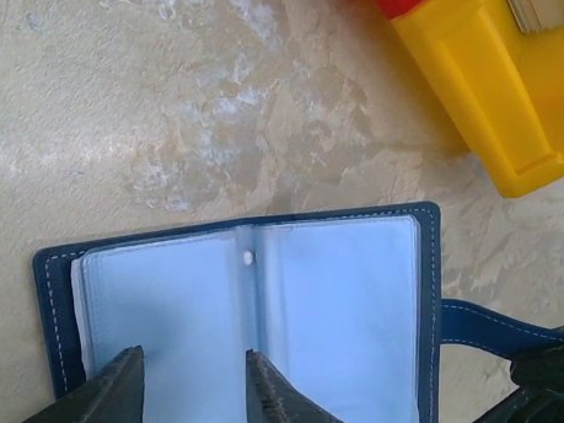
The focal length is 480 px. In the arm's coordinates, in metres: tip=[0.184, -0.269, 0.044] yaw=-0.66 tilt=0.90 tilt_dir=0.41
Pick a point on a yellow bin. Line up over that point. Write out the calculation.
Yellow bin: at (521, 95)
Going straight down, the gripper lands at: (159, 344)
Offset right in the picture: about 0.156 m
Offset up in the picture: about 0.102 m
Picture right, in the arm's axes = (cos(yaw), sin(yaw)) = (cos(-0.66), sin(-0.66)) = (0.790, -0.613)
Picture up, in the arm's axes = (-sin(yaw), cos(yaw)) = (0.613, 0.790)
Move = offset right * picture right + offset up * picture up = 0.156 * (0.790, -0.613) + 0.102 * (0.613, 0.790) = (0.186, -0.015) m
Target = tip + move = (0.184, -0.269) + (0.186, -0.015) = (0.370, -0.284) m
Length of the move = sqrt(0.186^2 + (-0.015)^2) = 0.187 m
Lined up already (within 0.02 m)? 0.187 >= 0.02, so no
